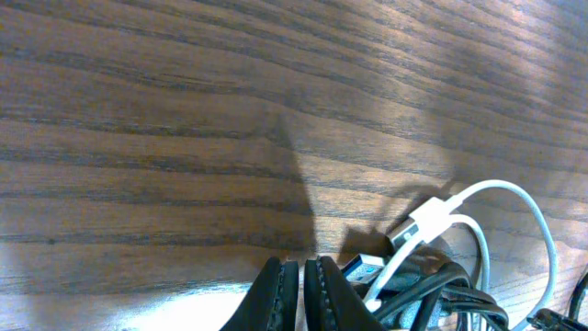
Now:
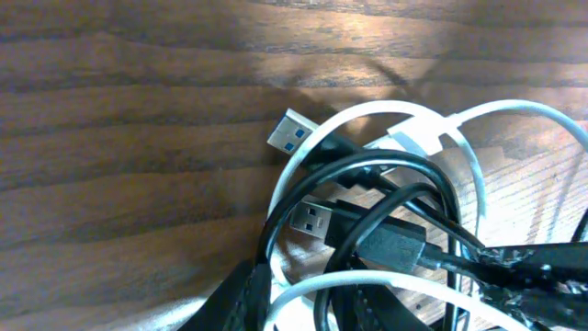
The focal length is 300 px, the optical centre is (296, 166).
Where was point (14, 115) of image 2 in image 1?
[185, 189]
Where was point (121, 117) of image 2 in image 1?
[255, 201]
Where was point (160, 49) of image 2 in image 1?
[297, 154]
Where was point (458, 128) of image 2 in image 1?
[488, 242]
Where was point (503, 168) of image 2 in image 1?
[514, 281]
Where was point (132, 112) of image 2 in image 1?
[263, 198]
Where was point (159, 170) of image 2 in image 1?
[266, 246]
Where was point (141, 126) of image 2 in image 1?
[265, 210]
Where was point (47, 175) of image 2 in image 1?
[189, 237]
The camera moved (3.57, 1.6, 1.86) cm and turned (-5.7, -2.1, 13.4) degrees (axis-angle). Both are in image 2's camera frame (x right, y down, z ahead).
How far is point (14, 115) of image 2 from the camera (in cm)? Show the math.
Same point in image 1: (185, 189)
Lens distortion: small
With the camera's turn undone = (185, 189) rotated by (5.7, 2.1, -13.4) degrees = (203, 183)
Parallax in x = 203 - 14 = 189 px
Pixels from centre = 203 - 296 = -93 px
Depth = (focal length * move right - pixels from centre * move ahead) / parallax = (300 * 3.57 - (-93) * 1.86) / 189 = (1071 - (-172.98)) / 189 = 1243.98 / 189 = 6.6 cm
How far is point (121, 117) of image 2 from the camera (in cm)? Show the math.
Same point in image 1: (255, 201)
Lens distortion: small
With the camera's turn undone = (255, 201) rotated by (5.7, 2.1, -13.4) degrees = (272, 178)
Parallax in x = 272 - 121 = 151 px
Pixels from centre = 272 - 296 = -24 px
Depth = (focal length * move right - pixels from centre * move ahead) / parallax = (300 * 3.57 - (-24) * 1.86) / 151 = (1071 - (-44.64)) / 151 = 1115.64 / 151 = 7.4 cm
